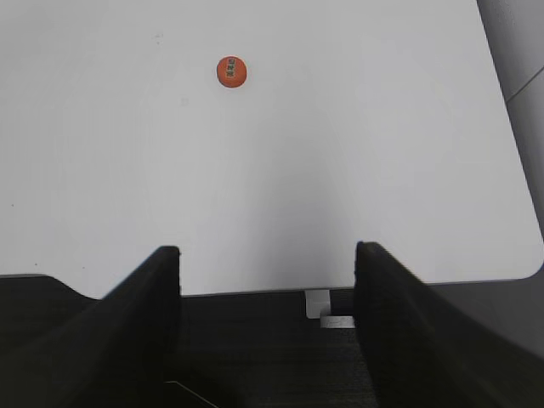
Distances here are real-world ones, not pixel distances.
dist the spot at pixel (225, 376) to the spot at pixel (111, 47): 95.2 cm
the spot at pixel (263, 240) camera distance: 36.6 cm
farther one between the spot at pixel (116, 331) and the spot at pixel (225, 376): the spot at pixel (225, 376)
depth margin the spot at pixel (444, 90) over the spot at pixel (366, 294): 31.2 cm
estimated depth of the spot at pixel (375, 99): 41.5 cm
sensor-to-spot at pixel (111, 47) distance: 42.6 cm
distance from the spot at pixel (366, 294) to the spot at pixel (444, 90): 36.7 cm
